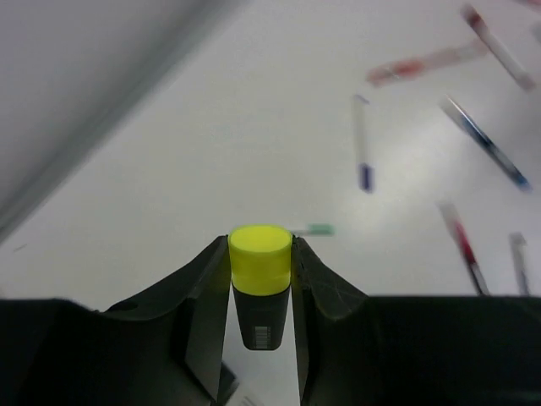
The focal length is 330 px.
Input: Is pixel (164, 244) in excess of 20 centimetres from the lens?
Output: Yes.
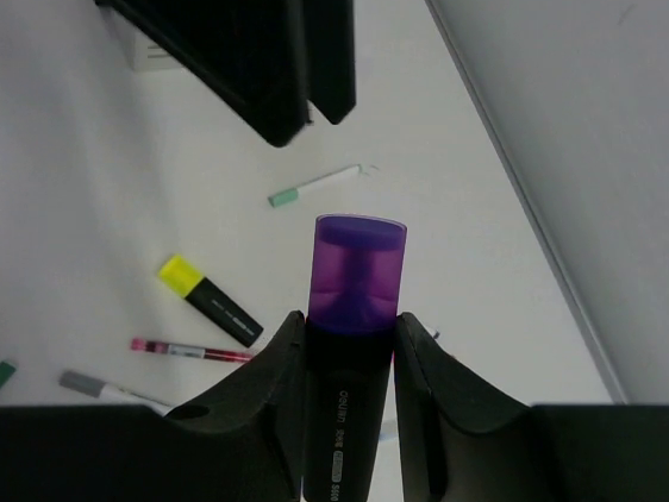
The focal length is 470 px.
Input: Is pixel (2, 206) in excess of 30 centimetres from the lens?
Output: Yes.
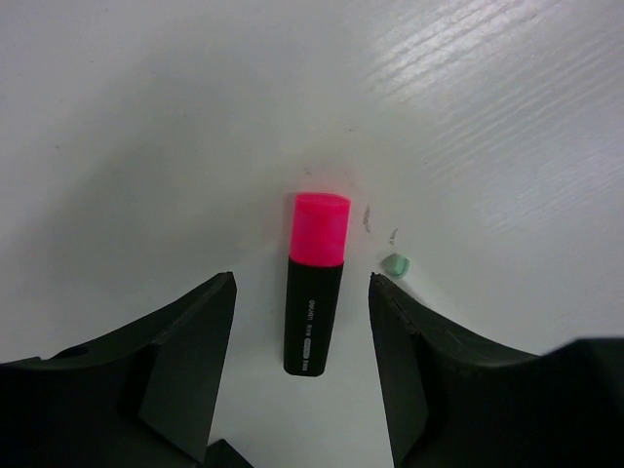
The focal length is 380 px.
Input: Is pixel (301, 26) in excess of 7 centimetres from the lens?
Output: Yes.
